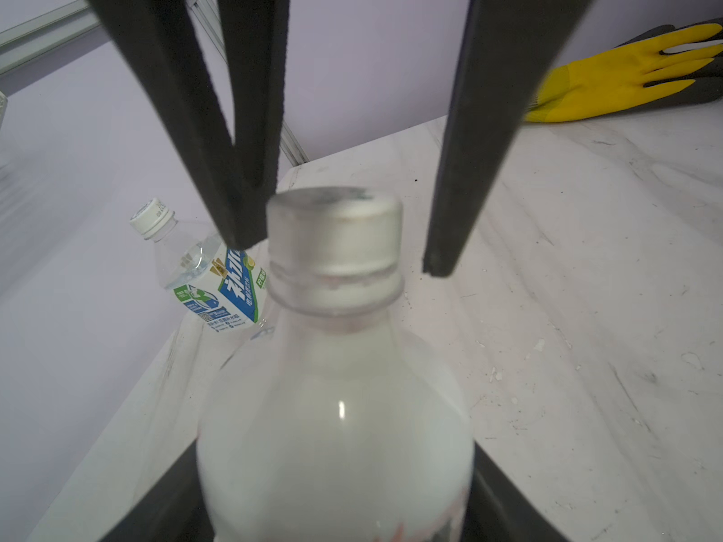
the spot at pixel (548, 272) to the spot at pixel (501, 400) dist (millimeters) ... 111
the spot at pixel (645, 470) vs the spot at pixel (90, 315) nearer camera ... spot at pixel (645, 470)
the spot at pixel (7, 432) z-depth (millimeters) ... 350
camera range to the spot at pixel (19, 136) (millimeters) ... 364
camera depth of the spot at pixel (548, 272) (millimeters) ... 268
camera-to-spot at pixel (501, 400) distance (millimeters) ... 223
